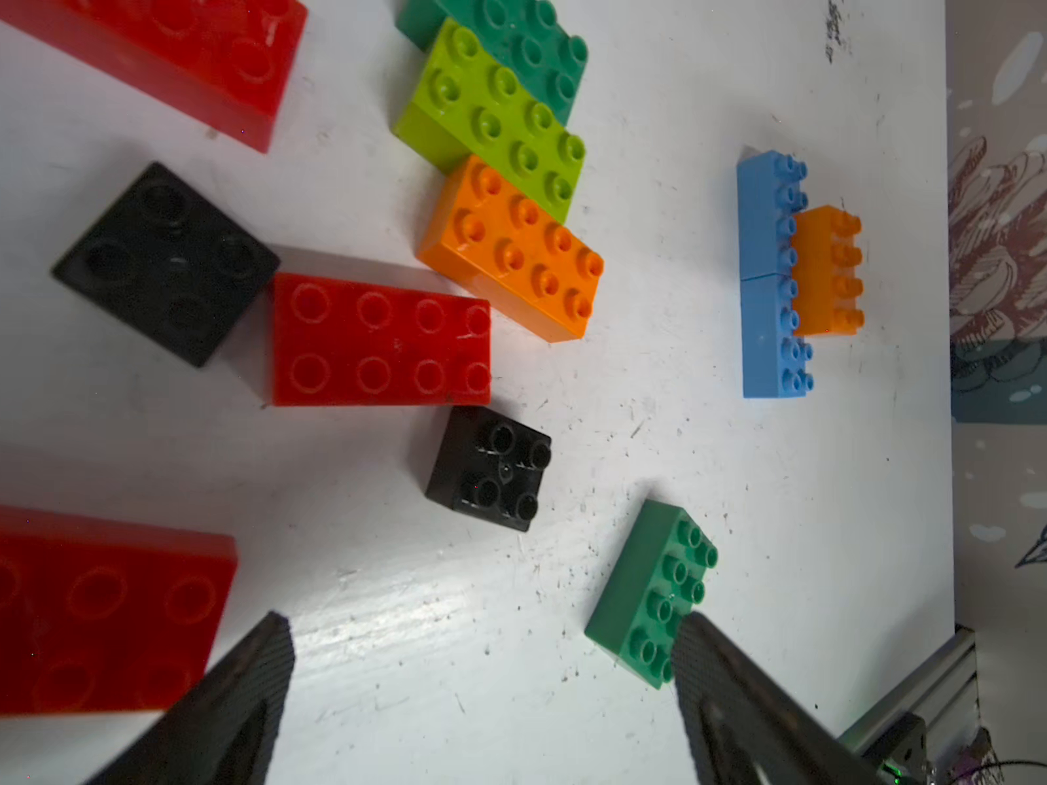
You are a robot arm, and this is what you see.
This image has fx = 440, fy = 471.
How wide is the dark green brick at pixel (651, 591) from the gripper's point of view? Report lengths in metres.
Around 0.037 metres across.
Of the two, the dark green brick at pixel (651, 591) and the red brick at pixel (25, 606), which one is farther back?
The dark green brick is more distant.
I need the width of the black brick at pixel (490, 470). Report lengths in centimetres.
Around 3.5 centimetres, I'd say.
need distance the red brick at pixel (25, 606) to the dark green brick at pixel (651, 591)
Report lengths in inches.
7.4 inches or so.
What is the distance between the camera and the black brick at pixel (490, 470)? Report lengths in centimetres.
13.9 centimetres, roughly.
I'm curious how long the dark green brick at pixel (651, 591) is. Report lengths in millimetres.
63 millimetres, roughly.
